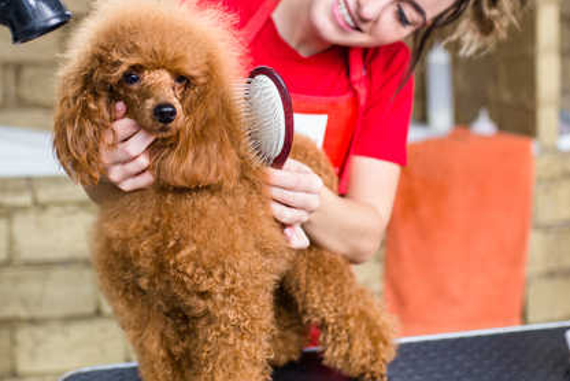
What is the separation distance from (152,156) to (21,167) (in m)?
1.36

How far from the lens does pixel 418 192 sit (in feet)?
7.36

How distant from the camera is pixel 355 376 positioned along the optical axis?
3.68ft

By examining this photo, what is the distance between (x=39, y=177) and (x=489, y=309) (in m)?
1.36

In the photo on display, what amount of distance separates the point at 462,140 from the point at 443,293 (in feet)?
1.55

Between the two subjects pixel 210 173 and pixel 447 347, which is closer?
pixel 210 173

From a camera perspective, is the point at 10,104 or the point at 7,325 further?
the point at 10,104

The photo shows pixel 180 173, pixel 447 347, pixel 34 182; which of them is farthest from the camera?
pixel 34 182

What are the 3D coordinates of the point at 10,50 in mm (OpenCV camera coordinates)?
(-949, -485, 2608)

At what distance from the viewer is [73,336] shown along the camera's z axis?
219cm

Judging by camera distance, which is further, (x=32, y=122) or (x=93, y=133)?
(x=32, y=122)

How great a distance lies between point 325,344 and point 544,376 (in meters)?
0.37

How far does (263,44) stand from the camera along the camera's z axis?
4.01 feet

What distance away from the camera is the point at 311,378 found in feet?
3.80

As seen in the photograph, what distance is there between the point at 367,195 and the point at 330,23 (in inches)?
11.6

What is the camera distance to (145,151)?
847mm

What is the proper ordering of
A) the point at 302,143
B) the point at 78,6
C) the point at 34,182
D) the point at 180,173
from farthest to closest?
1. the point at 78,6
2. the point at 34,182
3. the point at 302,143
4. the point at 180,173

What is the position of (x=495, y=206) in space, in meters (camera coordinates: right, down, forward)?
(0.62, 0.05, 2.24)

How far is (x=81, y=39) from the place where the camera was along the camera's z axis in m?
0.86

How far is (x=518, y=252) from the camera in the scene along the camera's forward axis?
7.46ft

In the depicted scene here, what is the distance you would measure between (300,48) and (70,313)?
1.29 metres

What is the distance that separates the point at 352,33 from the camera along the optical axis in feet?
3.56

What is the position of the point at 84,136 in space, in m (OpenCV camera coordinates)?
(-0.22, -0.06, 0.83)
